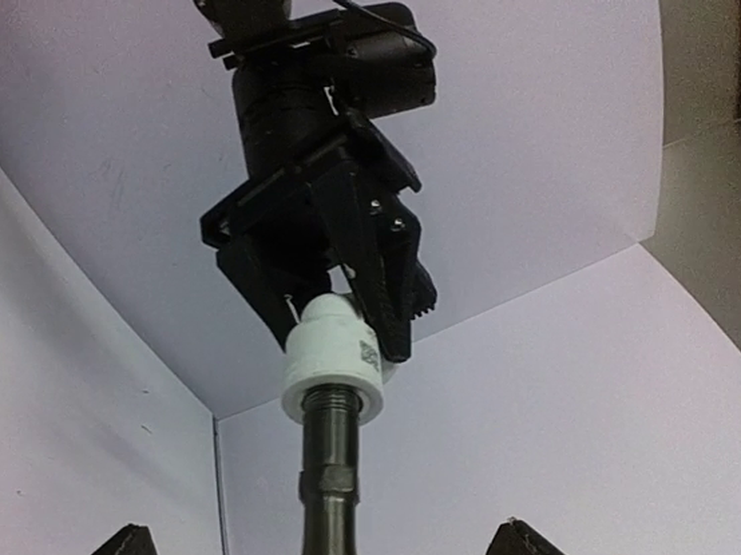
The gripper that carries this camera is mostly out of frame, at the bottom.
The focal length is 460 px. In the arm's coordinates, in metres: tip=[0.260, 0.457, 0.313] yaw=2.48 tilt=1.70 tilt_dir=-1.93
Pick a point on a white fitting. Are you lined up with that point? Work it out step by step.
White fitting: at (333, 348)
Spot straight below the gripper: left of the image
Error right in the image ≈ -0.029 m (as if seen from straight overhead; perspective puts the point's pixel right of the landing spot)
Error up in the image ≈ 0.070 m
Image right, in the arm's axes = (cos(yaw), sin(yaw)) = (cos(2.48), sin(2.48)) = (-0.789, 0.614)
Image up, in the arm's axes = (-sin(yaw), cos(yaw)) = (-0.614, -0.789)
Move = error right × image right + error up × image up = -0.029 × (-0.789, 0.614) + 0.070 × (-0.614, -0.789) = (-0.020, -0.073) m
Goal = tip + move = (0.260, 0.457) + (-0.020, -0.073) = (0.240, 0.384) m
Length of the move = √((-0.020)² + (-0.073)²) = 0.076 m
Lined up (within 0.02 m)? 0.076 ≥ 0.02, so no
